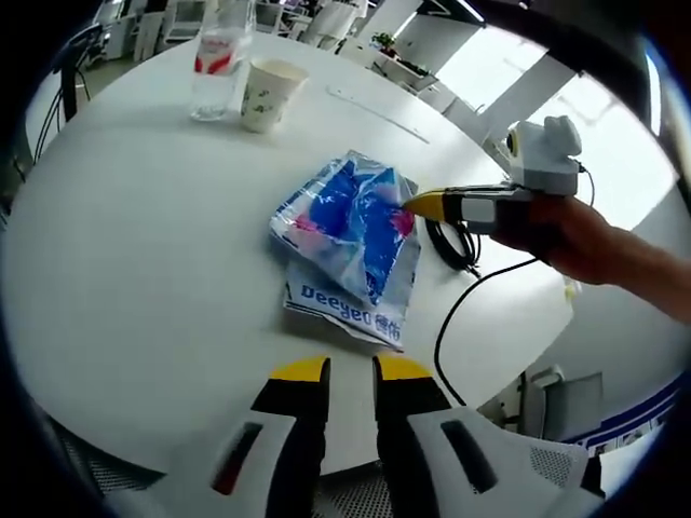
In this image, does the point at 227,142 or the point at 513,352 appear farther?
the point at 513,352

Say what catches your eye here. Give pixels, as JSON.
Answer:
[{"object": "round white worktop", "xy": [140, 237]}]

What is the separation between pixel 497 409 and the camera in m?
1.140

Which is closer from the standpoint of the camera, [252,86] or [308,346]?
[308,346]

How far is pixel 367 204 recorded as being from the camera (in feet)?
0.711

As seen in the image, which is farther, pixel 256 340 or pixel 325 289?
pixel 325 289

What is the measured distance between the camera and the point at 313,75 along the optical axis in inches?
16.14

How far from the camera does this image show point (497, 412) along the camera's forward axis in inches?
44.18

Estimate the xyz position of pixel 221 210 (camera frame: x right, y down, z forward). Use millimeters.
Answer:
(-106, -38, 162)

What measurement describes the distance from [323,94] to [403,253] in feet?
1.185

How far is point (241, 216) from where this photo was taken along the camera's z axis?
16.9 centimetres

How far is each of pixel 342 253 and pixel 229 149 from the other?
0.537ft

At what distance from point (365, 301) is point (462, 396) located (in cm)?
16.4

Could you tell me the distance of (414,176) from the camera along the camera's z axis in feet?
1.173

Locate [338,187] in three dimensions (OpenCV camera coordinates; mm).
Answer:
(-13, -67, 212)

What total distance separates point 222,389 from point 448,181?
50.3 cm

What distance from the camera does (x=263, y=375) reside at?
4.93 inches

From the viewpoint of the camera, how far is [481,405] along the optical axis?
0.201 metres
